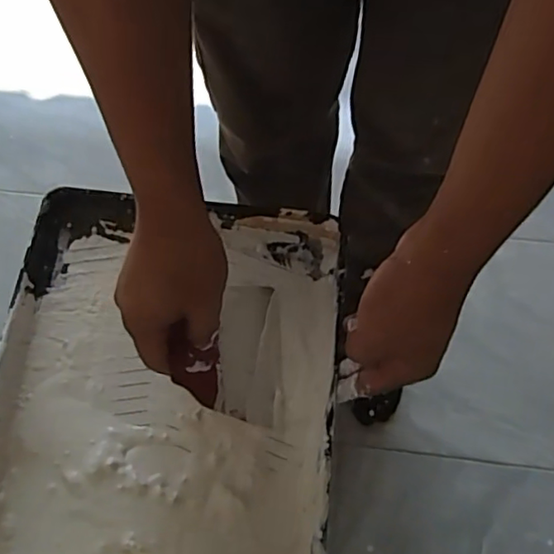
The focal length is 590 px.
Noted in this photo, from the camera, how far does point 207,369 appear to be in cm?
45.9

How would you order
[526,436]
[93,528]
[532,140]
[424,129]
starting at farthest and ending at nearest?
1. [526,436]
2. [424,129]
3. [93,528]
4. [532,140]

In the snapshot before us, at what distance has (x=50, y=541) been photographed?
436 millimetres

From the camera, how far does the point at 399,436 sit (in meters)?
0.948

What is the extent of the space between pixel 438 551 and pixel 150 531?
59.6cm

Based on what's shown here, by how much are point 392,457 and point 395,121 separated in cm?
53.6

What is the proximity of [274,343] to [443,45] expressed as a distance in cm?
29.2

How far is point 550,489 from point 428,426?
0.196 meters

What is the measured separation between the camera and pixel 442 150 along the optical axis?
0.621 meters

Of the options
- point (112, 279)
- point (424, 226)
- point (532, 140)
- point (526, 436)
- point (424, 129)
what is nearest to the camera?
point (532, 140)

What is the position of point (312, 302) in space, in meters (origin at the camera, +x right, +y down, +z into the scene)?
(0.029, 0.024, 0.531)

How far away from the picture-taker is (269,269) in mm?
540

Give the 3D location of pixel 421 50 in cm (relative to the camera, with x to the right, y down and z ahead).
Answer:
(12.3, -19.6, 56.7)

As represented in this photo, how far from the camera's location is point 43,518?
1.454 feet

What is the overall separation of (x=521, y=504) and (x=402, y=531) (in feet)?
0.603

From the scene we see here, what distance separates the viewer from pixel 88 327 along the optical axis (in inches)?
20.02

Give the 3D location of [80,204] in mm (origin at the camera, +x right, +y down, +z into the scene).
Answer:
(-181, -65, 538)

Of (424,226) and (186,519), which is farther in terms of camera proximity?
(186,519)

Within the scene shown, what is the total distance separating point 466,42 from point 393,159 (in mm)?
149

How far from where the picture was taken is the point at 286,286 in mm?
536

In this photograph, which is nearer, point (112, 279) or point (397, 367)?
point (397, 367)

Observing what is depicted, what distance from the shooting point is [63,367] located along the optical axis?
1.619 ft
